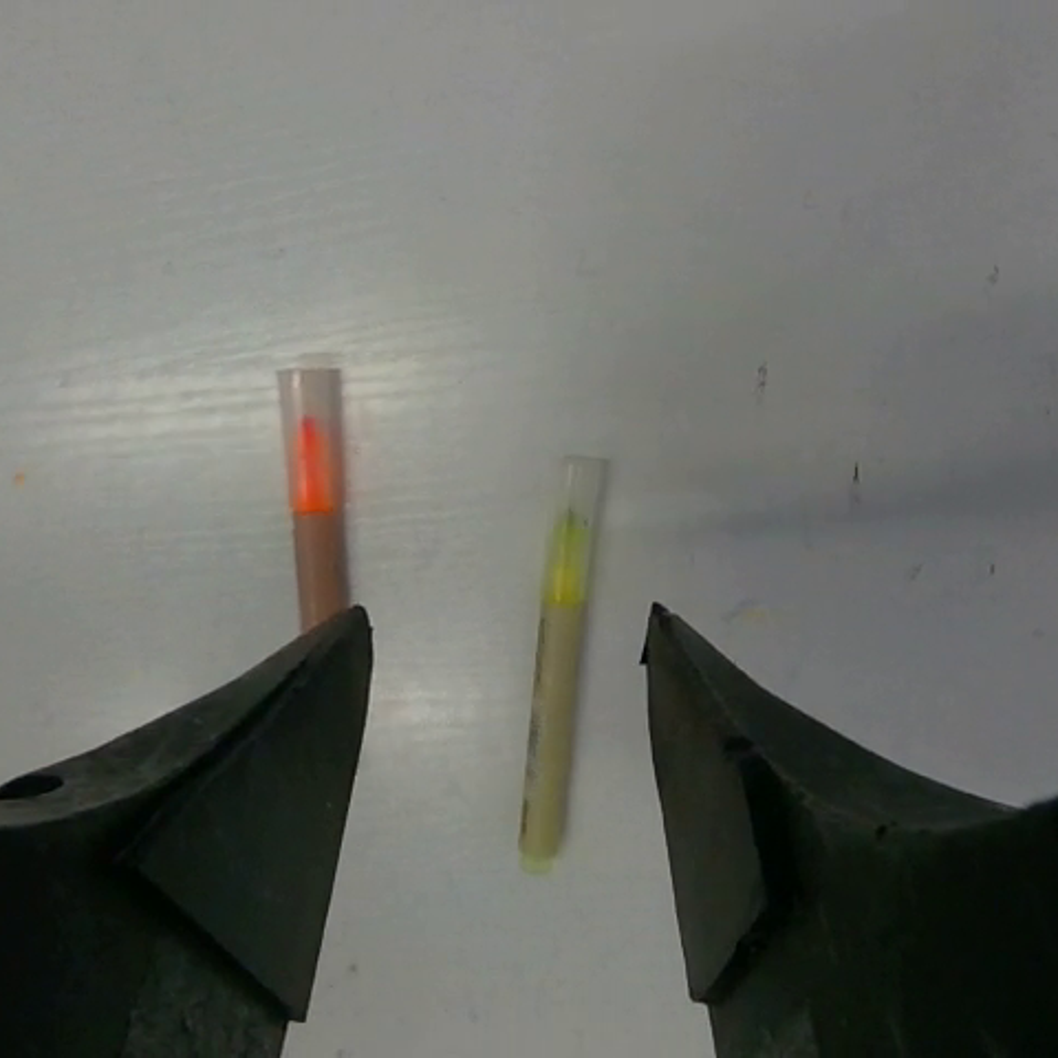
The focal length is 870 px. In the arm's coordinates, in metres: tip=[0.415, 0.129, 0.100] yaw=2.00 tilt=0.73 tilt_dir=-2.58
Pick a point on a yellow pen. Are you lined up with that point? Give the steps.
Yellow pen: pixel (585, 474)
Where the gripper would land if it went straight down: (557, 544)
Error right in the image ~ 0.007 m
Error up in the image ~ 0.019 m
Image right, in the arm's axes = (cos(yaw), sin(yaw)) = (cos(2.00), sin(2.00)) = (-0.416, 0.909)
Image up, in the arm's axes = (-sin(yaw), cos(yaw)) = (-0.909, -0.416)
Move = error right * image right + error up * image up = 0.007 * (-0.416, 0.909) + 0.019 * (-0.909, -0.416) = (-0.020, -0.002) m
New position = tip + move = (0.415, 0.129) + (-0.020, -0.002) = (0.395, 0.127) m
Length of the move = sqrt((-0.020)**2 + (-0.002)**2) = 0.02010 m
Lined up (within 0.02 m)? 0.02010 >= 0.02, so no
